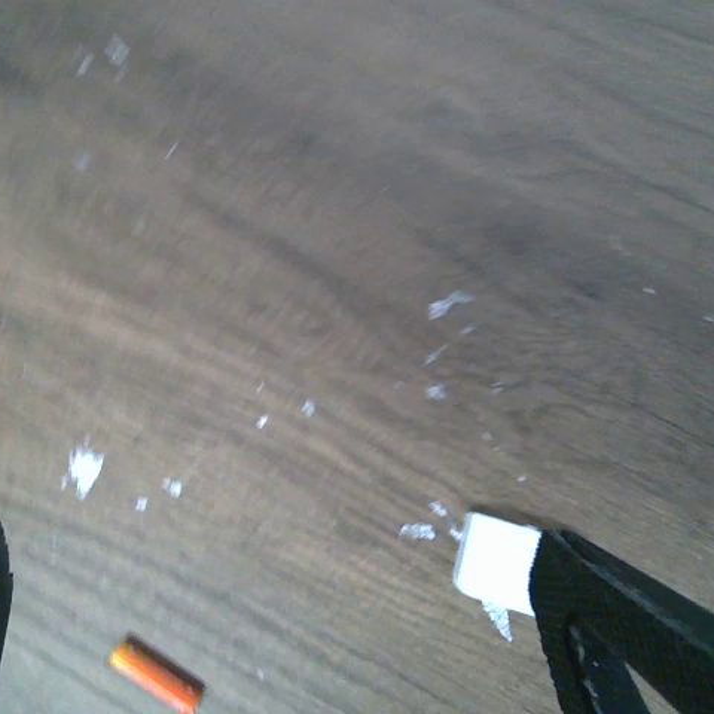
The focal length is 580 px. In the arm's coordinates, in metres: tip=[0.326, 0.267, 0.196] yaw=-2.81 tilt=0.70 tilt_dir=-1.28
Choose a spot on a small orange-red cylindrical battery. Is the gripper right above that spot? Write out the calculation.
Small orange-red cylindrical battery: pixel (177, 690)
Going straight down, the gripper lands at: (280, 532)
Error right in the picture ≈ -0.044 m
Error up in the picture ≈ -0.067 m
Picture right, in the arm's axes = (cos(yaw), sin(yaw)) = (cos(-2.81), sin(-2.81)) = (-0.946, -0.326)
Picture up, in the arm's axes = (-sin(yaw), cos(yaw)) = (0.326, -0.946)
Move = error right × picture right + error up × picture up = -0.044 × (-0.946, -0.326) + (-0.067) × (0.326, -0.946) = (0.020, 0.078) m
Target = tip + move = (0.326, 0.267) + (0.020, 0.078) = (0.346, 0.345) m
Length of the move = √(0.020² + 0.078²) = 0.081 m
Lined up (within 0.02 m)? 0.081 ≥ 0.02, so no
